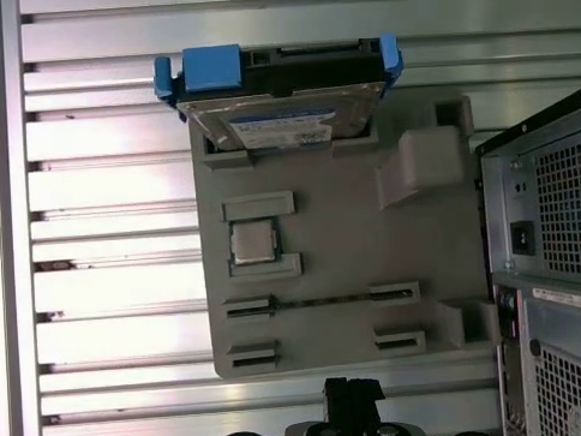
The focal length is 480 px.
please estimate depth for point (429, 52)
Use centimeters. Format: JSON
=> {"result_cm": 38.0}
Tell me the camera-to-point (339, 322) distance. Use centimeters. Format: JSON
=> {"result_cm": 36.5}
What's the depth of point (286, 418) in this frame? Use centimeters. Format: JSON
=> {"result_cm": 37.2}
